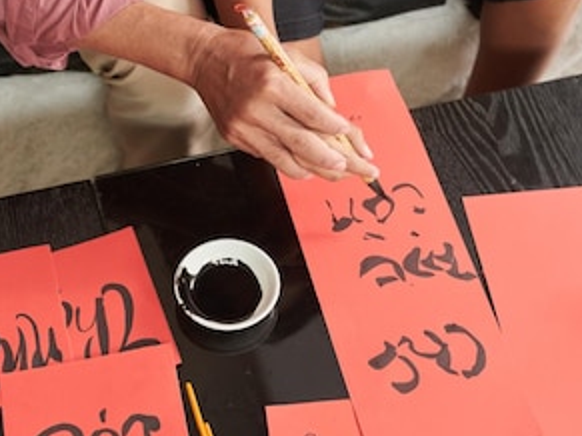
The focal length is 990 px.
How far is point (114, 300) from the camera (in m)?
0.944
